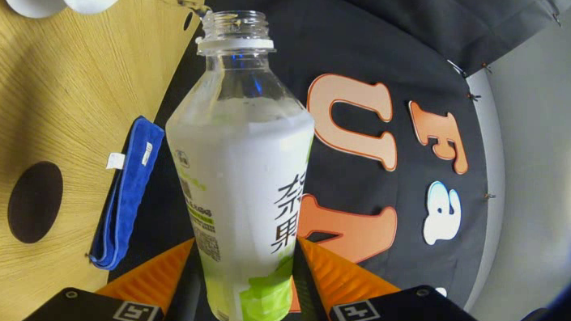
measured distance the surface at (180, 92) to the surface at (287, 285) (cm): 61.3
distance camera to the surface at (180, 92) (cm): 60.2
camera range to the surface at (262, 132) (cm): 7.4
the surface at (258, 19) depth value (cm): 7.9
nearer of the surface at (325, 120) and the surface at (30, 67): surface at (30, 67)
